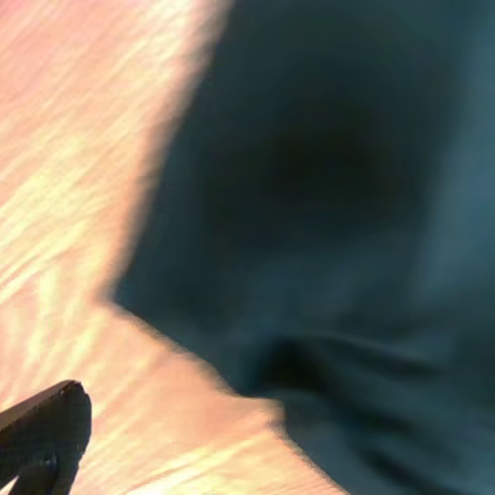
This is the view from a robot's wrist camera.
The lateral offset of the dark cloth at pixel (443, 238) from the gripper fingertips is 5.5 cm right.
In the pointing direction, the distance still to close between the jaws and the dark cloth is 9.0 cm.
